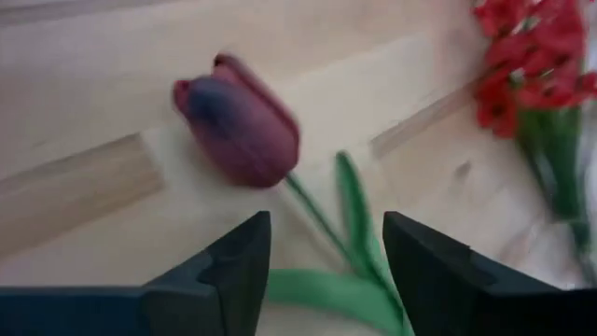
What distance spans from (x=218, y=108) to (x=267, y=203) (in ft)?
0.157

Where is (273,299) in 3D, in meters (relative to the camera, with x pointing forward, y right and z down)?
(0.118, -0.011, 0.050)

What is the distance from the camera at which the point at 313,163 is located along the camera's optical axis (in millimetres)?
139

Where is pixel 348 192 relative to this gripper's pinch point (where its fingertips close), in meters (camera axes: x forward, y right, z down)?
(0.036, 0.013, -0.008)

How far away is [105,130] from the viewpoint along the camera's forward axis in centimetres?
9.9

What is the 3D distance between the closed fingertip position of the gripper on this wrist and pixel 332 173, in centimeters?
3.8

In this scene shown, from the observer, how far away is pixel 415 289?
8.2 centimetres

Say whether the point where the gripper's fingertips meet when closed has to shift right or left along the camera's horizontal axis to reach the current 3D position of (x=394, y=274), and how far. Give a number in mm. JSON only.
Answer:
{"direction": "right", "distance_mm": 19}

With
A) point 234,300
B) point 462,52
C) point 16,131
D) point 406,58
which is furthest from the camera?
point 462,52

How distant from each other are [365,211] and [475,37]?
18.9 centimetres

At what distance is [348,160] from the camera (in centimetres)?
15.0

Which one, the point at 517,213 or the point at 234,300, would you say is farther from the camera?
the point at 517,213

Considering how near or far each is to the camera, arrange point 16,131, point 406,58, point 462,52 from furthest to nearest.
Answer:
point 462,52 → point 406,58 → point 16,131

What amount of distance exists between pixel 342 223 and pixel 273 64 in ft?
0.260

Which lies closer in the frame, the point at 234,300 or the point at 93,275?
the point at 234,300

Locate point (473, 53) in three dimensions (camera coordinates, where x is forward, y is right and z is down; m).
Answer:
(0.233, 0.134, -0.091)

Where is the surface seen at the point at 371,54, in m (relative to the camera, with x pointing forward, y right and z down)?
(0.172, 0.040, -0.066)

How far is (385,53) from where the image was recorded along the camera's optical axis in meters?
0.179

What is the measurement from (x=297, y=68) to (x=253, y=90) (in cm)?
5.2

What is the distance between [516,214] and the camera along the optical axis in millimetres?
226

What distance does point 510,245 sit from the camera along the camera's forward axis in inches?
8.47

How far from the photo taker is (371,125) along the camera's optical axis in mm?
163

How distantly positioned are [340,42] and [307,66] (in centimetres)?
2.9

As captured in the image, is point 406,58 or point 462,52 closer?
point 406,58

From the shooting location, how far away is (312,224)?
13.3cm

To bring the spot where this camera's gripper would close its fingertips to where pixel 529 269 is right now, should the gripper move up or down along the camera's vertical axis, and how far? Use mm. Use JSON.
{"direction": "down", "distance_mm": 54}

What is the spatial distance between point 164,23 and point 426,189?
0.512ft
